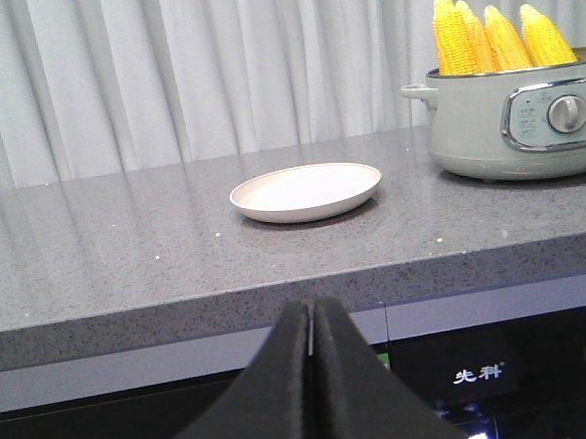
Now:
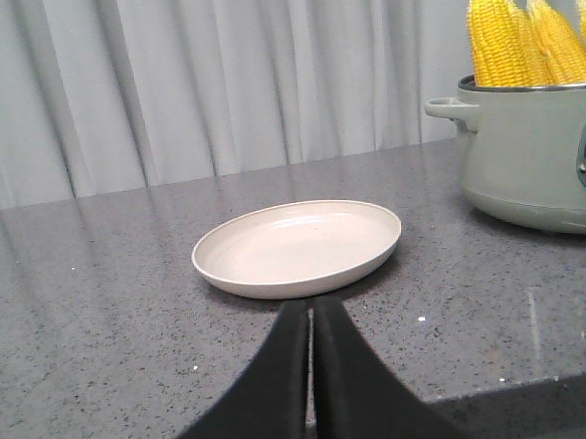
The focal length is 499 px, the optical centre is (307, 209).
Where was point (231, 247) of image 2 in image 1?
[257, 195]
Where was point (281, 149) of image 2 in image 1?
[294, 131]
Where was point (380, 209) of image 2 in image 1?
[367, 167]
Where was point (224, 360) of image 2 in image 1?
[256, 253]
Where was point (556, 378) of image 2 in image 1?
[463, 252]
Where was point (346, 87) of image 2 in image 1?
[348, 80]
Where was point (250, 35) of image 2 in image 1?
[269, 37]
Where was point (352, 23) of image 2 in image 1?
[353, 26]
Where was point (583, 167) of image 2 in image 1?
[504, 131]
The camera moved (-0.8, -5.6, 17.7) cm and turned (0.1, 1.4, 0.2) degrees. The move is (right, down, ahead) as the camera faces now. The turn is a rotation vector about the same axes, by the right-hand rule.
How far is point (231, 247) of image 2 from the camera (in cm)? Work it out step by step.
Match in image 1: (257, 195)
Lens distortion: small
Without the rotation = (257, 195) rotated by (-0.1, -1.4, -0.2) degrees = (245, 196)
Shift in y = 196 - 247 = -51 px
Pixels from centre = 196 - 209 = -13 px
Depth = (focal length * move down - pixels from centre * move ahead) / shift = (499 * (-5.6) - (-13) * 17.7) / (-51) = (-2794.4 - (-230.1)) / (-51) = -2564.3 / (-51) = 50.3 cm
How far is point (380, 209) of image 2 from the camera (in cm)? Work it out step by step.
Match in image 1: (367, 167)
Lens distortion: small
Without the rotation = (367, 167) rotated by (-0.1, -1.4, -0.2) degrees = (355, 168)
Shift in y = 168 - 209 = -41 px
Pixels from centre = 168 - 209 = -41 px
Depth = (focal length * move down - pixels from centre * move ahead) / shift = (499 * (-5.6) - (-41) * 17.7) / (-41) = (-2794.4 - (-725.7)) / (-41) = -2068.7 / (-41) = 50.5 cm
